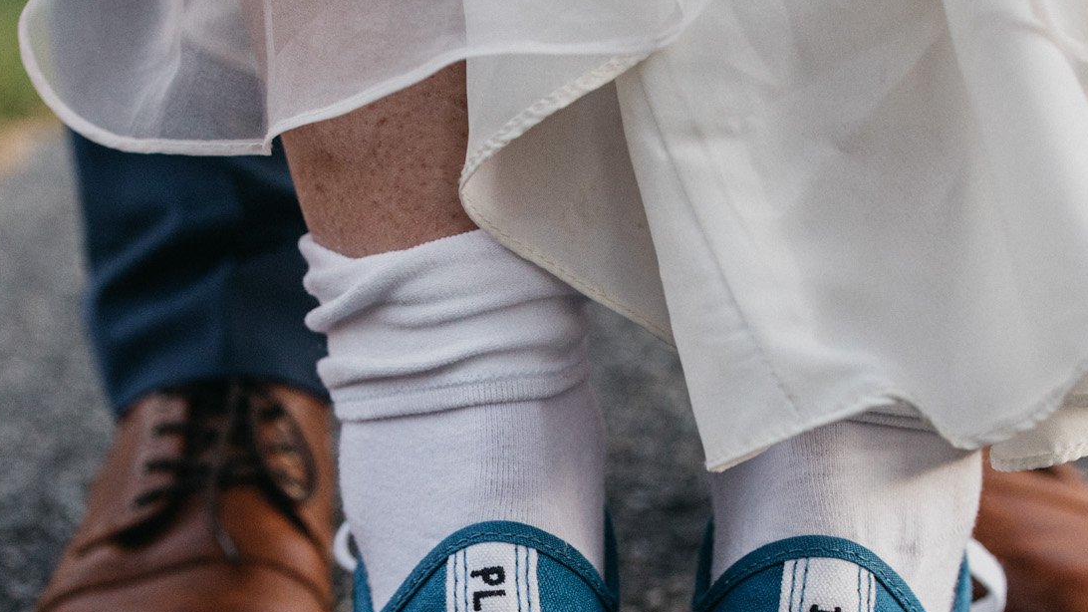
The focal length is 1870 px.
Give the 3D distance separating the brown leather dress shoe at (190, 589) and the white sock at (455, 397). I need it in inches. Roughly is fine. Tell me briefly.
6 in or so.
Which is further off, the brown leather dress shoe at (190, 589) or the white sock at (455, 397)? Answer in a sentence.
It would be the brown leather dress shoe.
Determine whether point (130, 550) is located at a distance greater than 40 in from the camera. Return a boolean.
False
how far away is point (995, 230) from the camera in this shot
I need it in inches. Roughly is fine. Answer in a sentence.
It's roughly 15 in from the lens.
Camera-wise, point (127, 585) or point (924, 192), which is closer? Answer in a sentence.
It's point (924, 192).
